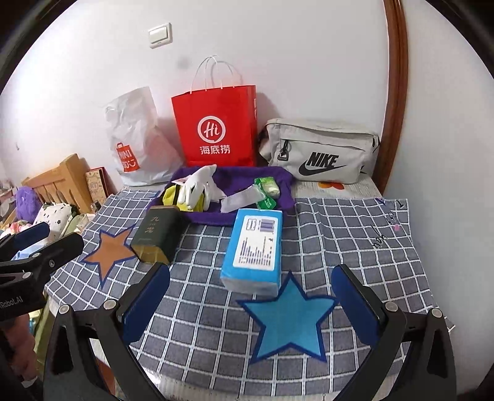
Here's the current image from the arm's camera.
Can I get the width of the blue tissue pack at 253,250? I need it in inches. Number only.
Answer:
3.6
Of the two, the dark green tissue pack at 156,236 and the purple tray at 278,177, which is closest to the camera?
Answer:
dark green tissue pack
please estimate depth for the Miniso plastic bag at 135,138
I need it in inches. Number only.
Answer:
17.7
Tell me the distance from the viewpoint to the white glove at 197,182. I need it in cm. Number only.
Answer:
43.6
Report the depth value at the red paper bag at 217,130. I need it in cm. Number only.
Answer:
50.4
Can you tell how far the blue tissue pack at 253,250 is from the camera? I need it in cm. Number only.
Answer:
30.4
